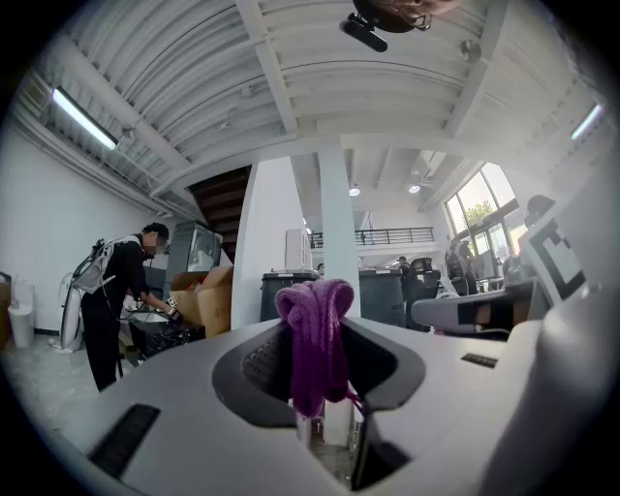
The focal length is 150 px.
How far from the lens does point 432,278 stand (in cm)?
131.5

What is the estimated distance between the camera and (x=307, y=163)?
4593 millimetres

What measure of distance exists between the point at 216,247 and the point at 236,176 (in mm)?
1089

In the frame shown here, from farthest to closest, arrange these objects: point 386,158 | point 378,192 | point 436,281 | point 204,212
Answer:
point 378,192
point 386,158
point 204,212
point 436,281

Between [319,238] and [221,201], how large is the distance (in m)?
4.84

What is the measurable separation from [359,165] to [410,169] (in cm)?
190.7

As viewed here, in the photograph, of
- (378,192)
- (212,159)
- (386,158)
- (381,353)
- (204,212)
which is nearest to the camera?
(381,353)

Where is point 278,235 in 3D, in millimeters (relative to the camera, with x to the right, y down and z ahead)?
(-500, -153, 2159)

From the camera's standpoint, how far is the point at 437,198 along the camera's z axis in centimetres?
475.6

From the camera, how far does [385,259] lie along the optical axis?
585.2 cm

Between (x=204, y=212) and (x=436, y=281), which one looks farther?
(x=204, y=212)

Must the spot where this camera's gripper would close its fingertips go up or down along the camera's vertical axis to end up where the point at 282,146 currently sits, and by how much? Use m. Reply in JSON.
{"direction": "up", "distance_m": 1.150}

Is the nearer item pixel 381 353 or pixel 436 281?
pixel 381 353

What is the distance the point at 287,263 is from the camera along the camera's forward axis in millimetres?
2332

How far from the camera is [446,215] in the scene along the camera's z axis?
15.016 ft

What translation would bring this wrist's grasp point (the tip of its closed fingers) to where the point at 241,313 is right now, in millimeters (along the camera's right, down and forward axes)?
(-631, 546, 1054)

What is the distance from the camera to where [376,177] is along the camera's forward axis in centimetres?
505.2

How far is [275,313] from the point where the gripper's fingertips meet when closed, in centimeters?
121.0

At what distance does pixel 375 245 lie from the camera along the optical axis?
5.94m

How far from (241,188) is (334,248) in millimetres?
1960

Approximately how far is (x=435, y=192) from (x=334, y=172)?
6.04m

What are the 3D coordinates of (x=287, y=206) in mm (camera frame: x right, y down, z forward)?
(-461, -734, 2667)

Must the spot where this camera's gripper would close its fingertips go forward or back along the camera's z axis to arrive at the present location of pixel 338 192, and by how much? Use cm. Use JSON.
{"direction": "forward", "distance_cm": 93.0}

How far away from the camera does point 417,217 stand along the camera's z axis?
593.3 cm

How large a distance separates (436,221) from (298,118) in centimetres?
672.1

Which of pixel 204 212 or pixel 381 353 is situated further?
pixel 204 212

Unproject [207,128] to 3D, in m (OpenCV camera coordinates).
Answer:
(-1.243, -1.409, 1.245)
